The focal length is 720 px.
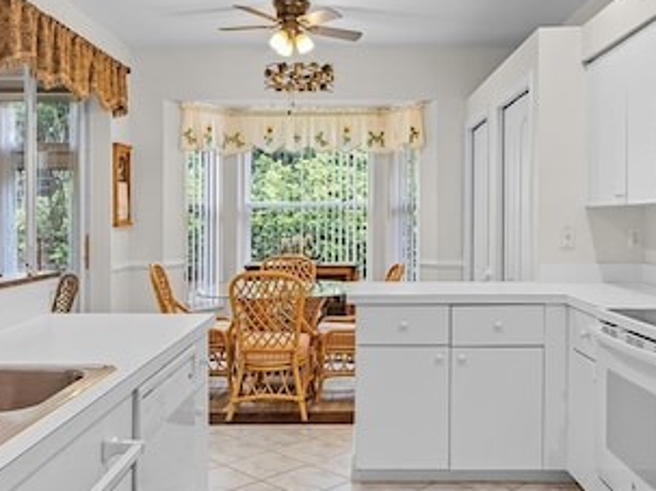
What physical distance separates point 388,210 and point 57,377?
6035mm

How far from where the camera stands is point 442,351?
3306 millimetres

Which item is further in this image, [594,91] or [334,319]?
[334,319]

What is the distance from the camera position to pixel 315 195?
792cm

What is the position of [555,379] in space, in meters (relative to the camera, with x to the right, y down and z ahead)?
(1.04, 0.61, 3.22)

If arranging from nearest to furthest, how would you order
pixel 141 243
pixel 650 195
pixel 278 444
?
pixel 650 195 < pixel 278 444 < pixel 141 243

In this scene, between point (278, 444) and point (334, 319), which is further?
point (334, 319)

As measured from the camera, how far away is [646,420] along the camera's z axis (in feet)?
7.21

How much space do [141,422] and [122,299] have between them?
4243 millimetres

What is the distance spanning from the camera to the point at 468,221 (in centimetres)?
589

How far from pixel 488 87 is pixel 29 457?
4380 millimetres

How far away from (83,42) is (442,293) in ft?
10.0

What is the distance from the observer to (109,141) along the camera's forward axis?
568cm

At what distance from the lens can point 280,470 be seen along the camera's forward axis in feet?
12.0

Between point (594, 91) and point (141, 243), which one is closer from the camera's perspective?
point (594, 91)

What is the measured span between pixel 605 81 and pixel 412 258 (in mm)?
4016

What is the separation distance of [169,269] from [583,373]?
4087 millimetres

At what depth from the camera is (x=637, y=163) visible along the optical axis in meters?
2.93

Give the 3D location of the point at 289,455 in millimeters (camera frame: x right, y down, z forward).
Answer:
(-187, 1094, 3917)

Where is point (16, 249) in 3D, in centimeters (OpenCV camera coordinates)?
(-181, 1, 456)

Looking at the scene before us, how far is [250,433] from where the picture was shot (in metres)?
4.35

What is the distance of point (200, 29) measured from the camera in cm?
544

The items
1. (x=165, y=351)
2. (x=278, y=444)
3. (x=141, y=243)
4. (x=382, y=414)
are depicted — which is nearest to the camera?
(x=165, y=351)
